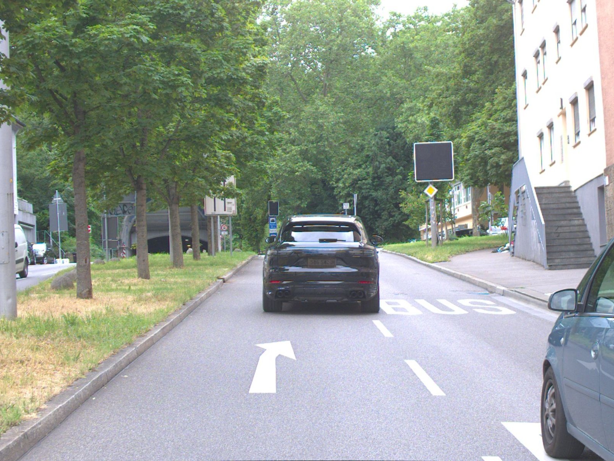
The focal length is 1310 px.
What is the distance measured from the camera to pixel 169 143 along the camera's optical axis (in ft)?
107

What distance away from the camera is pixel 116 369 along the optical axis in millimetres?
12647

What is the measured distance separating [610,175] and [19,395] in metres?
25.5

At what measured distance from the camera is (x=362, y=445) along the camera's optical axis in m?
9.14

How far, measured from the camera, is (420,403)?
11221 millimetres

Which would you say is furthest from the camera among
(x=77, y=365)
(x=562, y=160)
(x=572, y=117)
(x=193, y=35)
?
(x=562, y=160)

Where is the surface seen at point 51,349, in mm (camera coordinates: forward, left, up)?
(13743, 2667, -1233)

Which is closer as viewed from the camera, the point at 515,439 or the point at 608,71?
the point at 515,439

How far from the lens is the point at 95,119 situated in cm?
2235

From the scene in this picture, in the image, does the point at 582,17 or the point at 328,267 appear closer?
the point at 328,267

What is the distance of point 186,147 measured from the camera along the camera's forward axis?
3207 centimetres

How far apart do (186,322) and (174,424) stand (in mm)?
9545

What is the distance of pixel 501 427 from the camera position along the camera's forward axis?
989cm

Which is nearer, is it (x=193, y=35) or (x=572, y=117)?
(x=193, y=35)

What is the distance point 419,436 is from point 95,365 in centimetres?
408

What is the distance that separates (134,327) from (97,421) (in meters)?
7.00

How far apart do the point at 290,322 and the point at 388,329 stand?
2.15 metres

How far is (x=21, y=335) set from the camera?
15.5m

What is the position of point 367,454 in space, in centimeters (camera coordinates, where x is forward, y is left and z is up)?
(861, -40, -146)

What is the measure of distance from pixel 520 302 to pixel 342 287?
6.29m

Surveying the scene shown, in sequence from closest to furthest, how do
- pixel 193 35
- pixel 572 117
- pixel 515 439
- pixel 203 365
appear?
pixel 515 439
pixel 203 365
pixel 193 35
pixel 572 117

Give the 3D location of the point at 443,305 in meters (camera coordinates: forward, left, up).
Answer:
(25.03, -2.59, -1.41)

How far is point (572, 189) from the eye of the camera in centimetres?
3803
